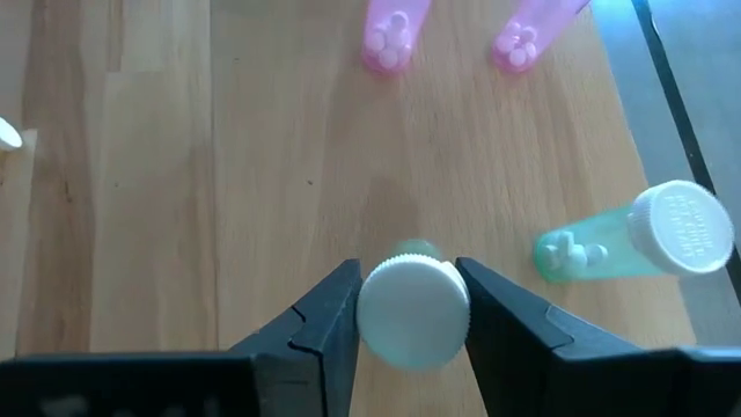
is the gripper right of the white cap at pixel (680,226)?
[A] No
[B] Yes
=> [A] No
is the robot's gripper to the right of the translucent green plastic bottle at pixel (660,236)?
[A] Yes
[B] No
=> [B] No
